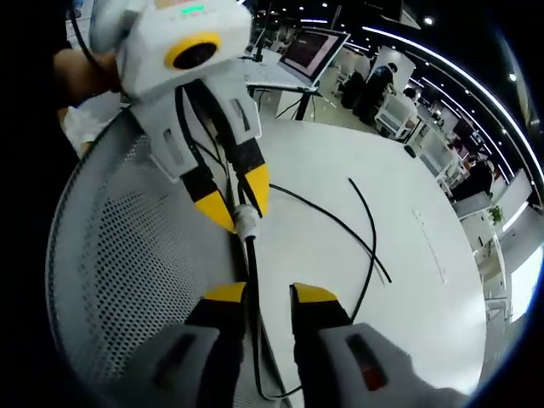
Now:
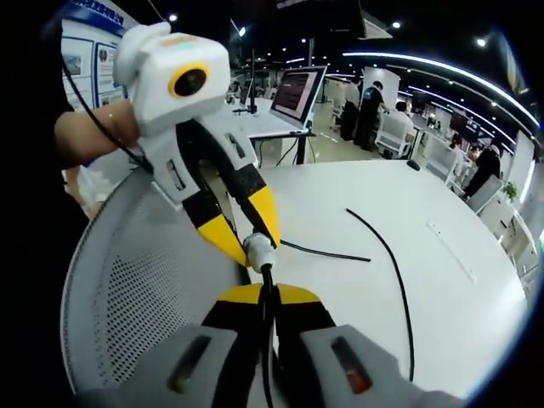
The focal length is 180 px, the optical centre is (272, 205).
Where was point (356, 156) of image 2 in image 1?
[354, 126]
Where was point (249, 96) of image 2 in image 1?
[257, 45]
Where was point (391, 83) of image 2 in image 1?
[405, 69]
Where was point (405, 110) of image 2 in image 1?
[412, 98]
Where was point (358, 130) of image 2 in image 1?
[360, 102]
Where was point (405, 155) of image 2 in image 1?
[402, 138]
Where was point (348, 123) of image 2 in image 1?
[352, 93]
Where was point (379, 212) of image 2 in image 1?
[371, 186]
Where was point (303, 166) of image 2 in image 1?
[303, 123]
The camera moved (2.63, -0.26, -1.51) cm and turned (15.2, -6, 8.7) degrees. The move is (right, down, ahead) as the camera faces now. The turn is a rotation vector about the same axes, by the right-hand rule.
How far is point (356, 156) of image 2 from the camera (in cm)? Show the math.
In image 1: (354, 126)
Lens distortion: too large to triangulate
Estimated depth ≈ 275.4 cm
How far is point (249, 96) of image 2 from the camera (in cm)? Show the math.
In image 1: (257, 45)
Lens distortion: too large to triangulate
Estimated depth ≈ 127.7 cm
